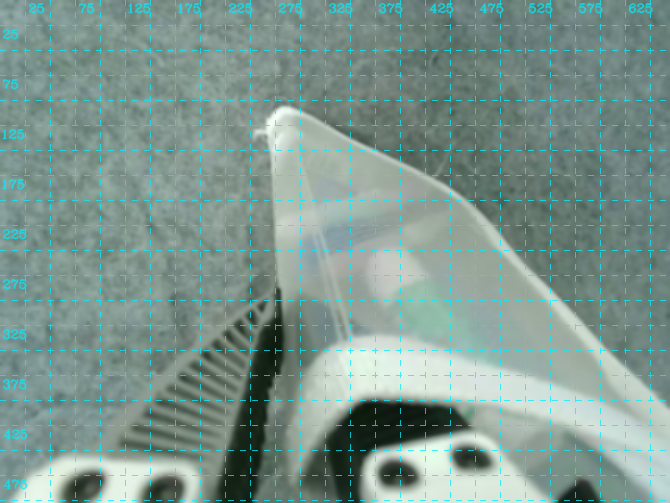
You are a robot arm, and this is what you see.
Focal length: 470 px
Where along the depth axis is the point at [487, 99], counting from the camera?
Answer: roughly 29.7 centimetres
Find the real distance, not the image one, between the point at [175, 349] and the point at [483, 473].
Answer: roughly 22.6 centimetres
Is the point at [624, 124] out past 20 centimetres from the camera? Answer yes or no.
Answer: yes
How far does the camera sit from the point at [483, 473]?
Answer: roughly 6.8 centimetres
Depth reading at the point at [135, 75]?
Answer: roughly 24.4 centimetres
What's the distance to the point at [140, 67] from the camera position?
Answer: roughly 24.4 centimetres
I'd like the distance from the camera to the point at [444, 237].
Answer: roughly 27.1 centimetres
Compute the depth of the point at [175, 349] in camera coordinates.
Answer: roughly 26.5 centimetres
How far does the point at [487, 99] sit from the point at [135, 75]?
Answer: roughly 20.5 centimetres
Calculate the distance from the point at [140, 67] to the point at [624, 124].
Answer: roughly 31.1 centimetres
